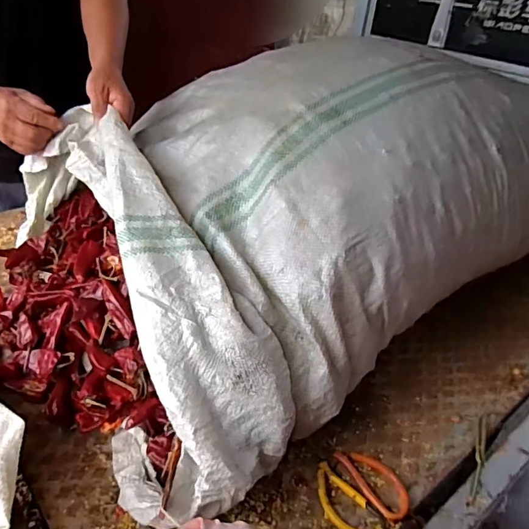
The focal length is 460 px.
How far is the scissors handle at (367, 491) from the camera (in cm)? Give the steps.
Edge pixels: (340, 451), (394, 522)
Physical size ≈ 10.6 cm
Size in the image = √((394 - 340)² + (522 - 451)²) = 89 px
Depth = focal length × physical size / size in the image = 460 × 10.6 / 89 = 54.8 cm
